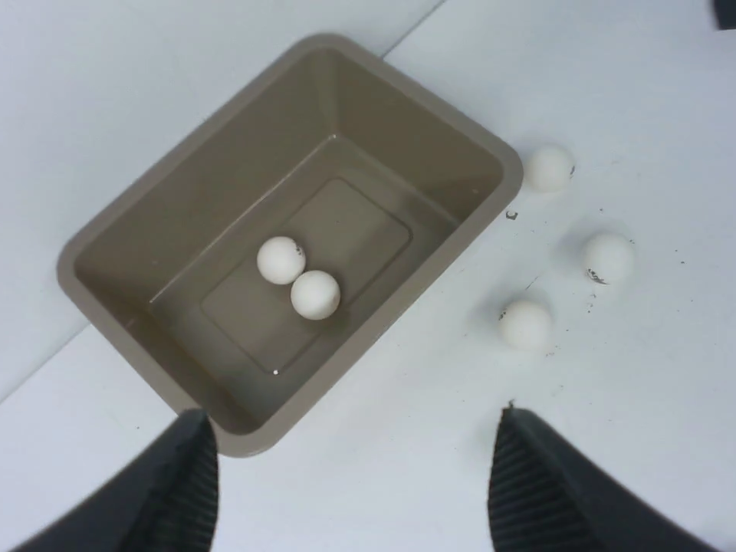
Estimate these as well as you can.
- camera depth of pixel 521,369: 55 cm
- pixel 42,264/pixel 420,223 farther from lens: pixel 420,223
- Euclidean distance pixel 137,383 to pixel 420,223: 28 cm
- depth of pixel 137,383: 56 cm
